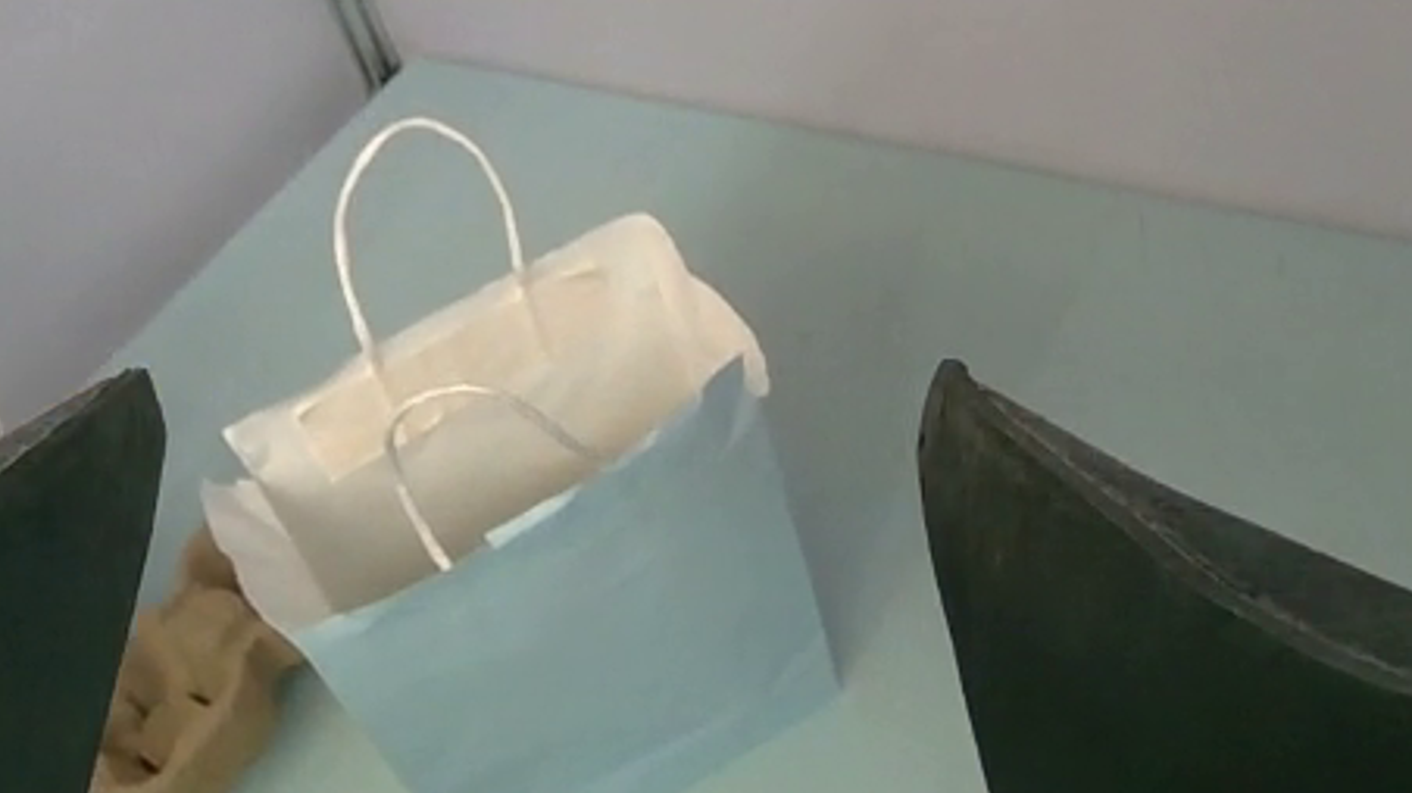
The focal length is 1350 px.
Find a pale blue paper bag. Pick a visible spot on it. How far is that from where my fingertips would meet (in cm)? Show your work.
Where the fingertips would meet: pixel (534, 406), depth: about 14.9 cm
Pale blue paper bag: pixel (607, 657), depth: about 58.7 cm
Ahead = object depth - fingertip depth = 58.7 - 14.9 = 43.8 cm
Right of the fingertips: about 2.7 cm
Down from the fingertips: about 15.9 cm
Straight-line distance = sqrt(ahead^2 + right^2 + down^2) = sqrt(43.8^2 + 2.7^2 + 15.9^2) = 46.7 cm
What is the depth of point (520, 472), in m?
0.651
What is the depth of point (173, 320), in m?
1.089
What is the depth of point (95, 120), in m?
1.082
